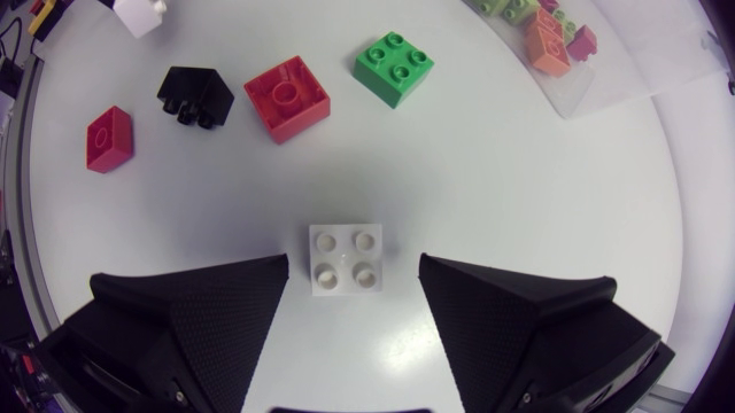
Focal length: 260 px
Does the surface at (575, 265) appear closer to the camera than the loose white brick near (346, 258) in this picture? True or false?
false
depth of the surface at (327, 139)
In mm, please. No need to be exact. Reply in plain English.
The surface at (327, 139) appears at a camera distance of 135 millimetres.
How much distance separates the camera from the surface at (559, 138)? In mm, please. No need to be exact. Reply in plain English.
In camera coordinates, the surface at (559, 138) has a depth of 155 millimetres.
Compare the surface at (563, 197) with the surface at (301, 384): which one is closer to the camera? Reply in plain English.
Between the surface at (563, 197) and the surface at (301, 384), the one closer to the camera is the surface at (301, 384).
